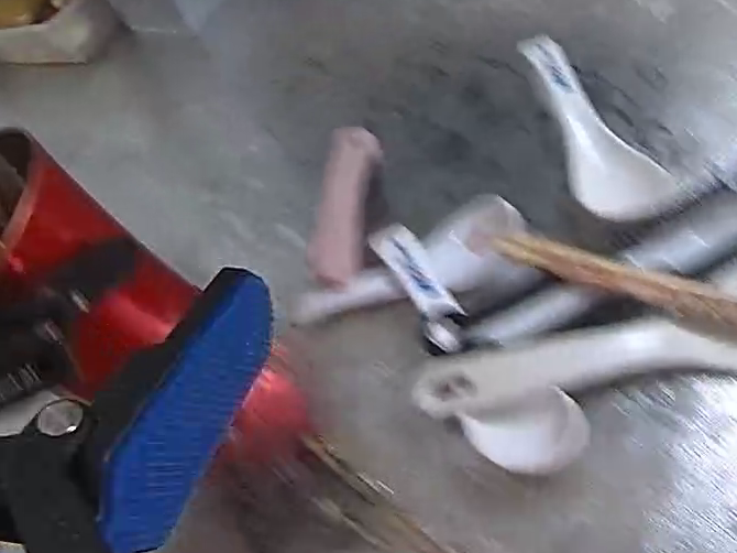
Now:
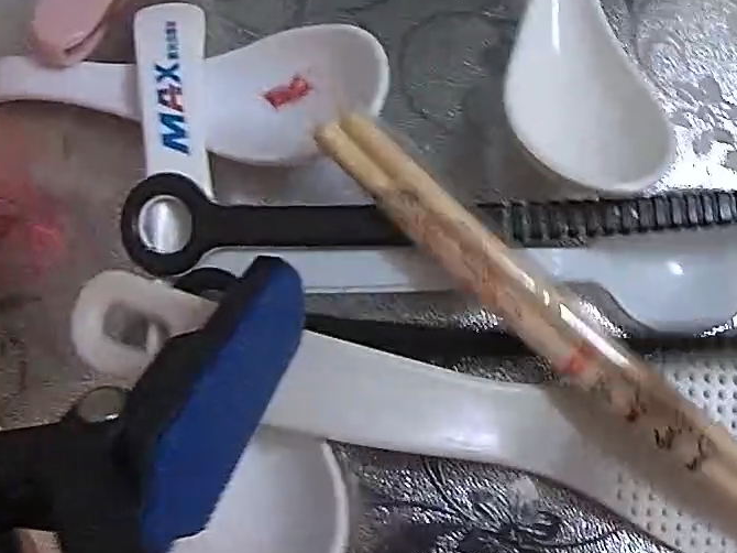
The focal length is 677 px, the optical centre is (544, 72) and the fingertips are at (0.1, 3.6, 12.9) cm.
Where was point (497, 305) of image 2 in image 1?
[620, 289]
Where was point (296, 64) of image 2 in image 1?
[470, 225]
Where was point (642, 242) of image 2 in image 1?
[677, 233]
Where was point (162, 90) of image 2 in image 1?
[408, 270]
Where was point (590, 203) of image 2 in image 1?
[638, 226]
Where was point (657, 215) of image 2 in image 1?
[672, 215]
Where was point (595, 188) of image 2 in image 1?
[637, 218]
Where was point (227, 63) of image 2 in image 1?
[434, 243]
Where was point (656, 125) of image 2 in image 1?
[657, 174]
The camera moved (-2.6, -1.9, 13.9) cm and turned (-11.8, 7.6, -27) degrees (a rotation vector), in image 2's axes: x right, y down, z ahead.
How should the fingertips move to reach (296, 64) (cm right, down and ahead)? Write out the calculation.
Match in image 1: (470, 225)
Lens distortion: too large to triangulate
Depth by eye ≈ 14.8 cm
Right of the camera ≈ -5.7 cm
Down from the camera ≈ -0.2 cm
Offset = (right, down, depth) - fingertips = (-5.7, -0.2, 14.8) - (0.1, 3.6, 12.9) = (-5.8, -3.8, 1.9) cm
Would closing now pinch that exact spot? no
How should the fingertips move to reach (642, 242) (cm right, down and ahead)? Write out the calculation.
Match in image 1: (677, 233)
Lens distortion: small
With the camera's turn undone = (677, 233) rotated by (11.8, -7.6, 27) degrees = (534, 115)
Shift in y = 115 - 242 = -127 px
Pixels from centre = 115 - 72 = 43 px
Depth = (focal length · move down - pixels from centre · move ahead) / shift = (677 · (-1.9) - 43 · 13.9) / (-127) = (-1286.3 - 597.7) / (-127) = -1884 / (-127) = 14.8 cm
Right of the camera ≈ 2.2 cm
Down from the camera ≈ 3.9 cm
Offset = (right, down, depth) - fingertips = (2.2, 3.9, 14.8) - (0.1, 3.6, 12.9) = (2.1, 0.3, 1.9) cm
Would closing now pinch that exact spot? no
